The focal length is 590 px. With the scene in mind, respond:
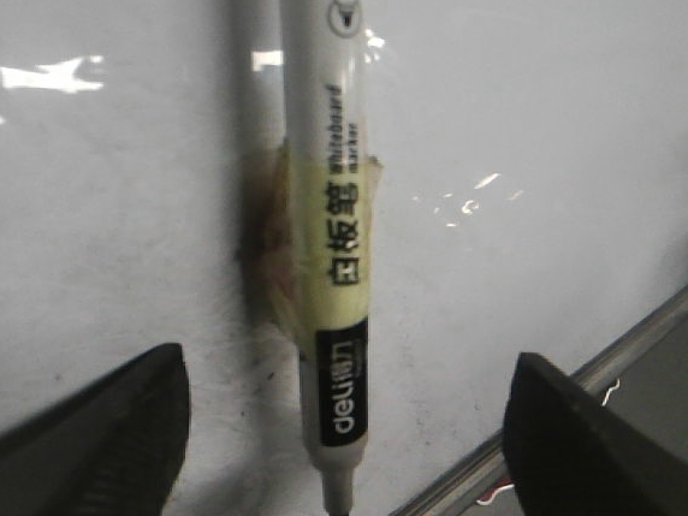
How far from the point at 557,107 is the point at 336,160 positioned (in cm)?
11.9

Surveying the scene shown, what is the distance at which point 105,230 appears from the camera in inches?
4.05

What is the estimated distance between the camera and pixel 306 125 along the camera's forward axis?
93mm

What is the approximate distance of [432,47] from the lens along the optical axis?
14.0 centimetres

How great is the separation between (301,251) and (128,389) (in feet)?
0.11

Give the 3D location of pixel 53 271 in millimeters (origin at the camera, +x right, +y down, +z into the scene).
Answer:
(-48, 2, 100)

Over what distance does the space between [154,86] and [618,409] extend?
0.851 ft

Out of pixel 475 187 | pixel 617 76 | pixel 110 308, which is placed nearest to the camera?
pixel 110 308

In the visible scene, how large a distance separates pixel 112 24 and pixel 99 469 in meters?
0.07

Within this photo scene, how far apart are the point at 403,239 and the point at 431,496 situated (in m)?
0.09

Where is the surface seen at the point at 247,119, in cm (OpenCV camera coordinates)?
(-1.8, -2.6, 11.2)

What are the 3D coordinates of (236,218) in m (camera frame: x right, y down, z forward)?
(-0.021, -0.008, 0.117)

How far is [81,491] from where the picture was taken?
0.244 feet

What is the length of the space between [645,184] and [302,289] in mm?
211

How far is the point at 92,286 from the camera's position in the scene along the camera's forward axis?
4.13 inches

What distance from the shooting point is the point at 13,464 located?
75 millimetres

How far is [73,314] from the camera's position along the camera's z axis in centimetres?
10.5

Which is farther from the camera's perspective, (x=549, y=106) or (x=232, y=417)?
(x=549, y=106)

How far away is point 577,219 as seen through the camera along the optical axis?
8.72 inches

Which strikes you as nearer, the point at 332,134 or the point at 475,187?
the point at 332,134

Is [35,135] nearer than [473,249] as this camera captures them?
Yes

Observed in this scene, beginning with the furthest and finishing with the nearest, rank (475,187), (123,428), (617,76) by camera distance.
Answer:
(617,76) → (475,187) → (123,428)

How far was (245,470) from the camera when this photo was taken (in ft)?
0.46
